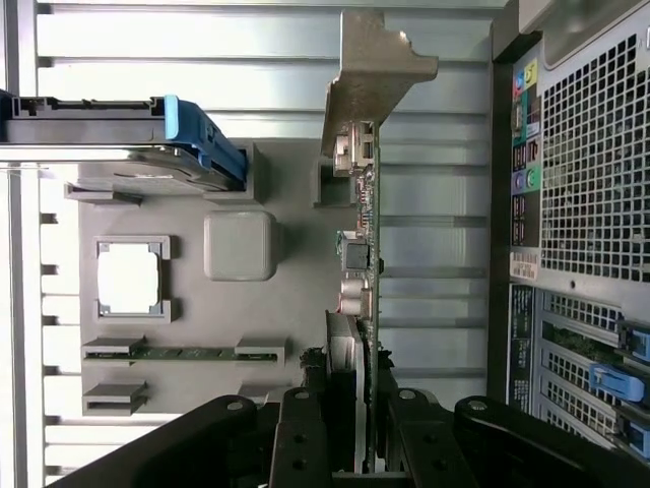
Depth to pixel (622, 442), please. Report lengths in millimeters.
It's roughly 183 mm from the lens.
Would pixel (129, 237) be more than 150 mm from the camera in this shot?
Yes.
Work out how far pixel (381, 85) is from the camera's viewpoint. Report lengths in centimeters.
Roughly 11.0 cm from the viewpoint.
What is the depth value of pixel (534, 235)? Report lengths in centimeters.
Roughly 26.1 cm.
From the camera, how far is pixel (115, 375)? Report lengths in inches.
The depth is 12.0 in.
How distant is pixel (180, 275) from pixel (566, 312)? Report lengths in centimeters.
It's about 27.3 cm.
